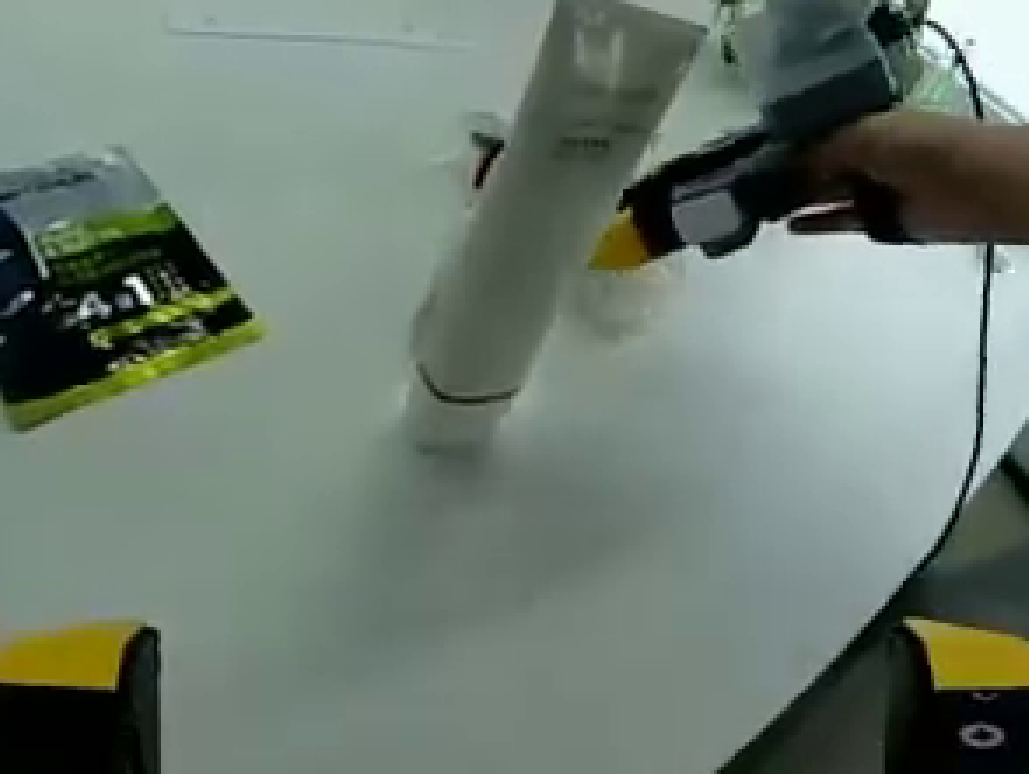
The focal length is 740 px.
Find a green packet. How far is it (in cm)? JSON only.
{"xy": [96, 299], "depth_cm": 27.9}
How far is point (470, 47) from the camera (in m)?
0.697
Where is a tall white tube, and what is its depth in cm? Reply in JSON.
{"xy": [617, 57], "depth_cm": 20.6}
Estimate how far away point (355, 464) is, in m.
0.278
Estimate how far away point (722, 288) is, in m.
0.505
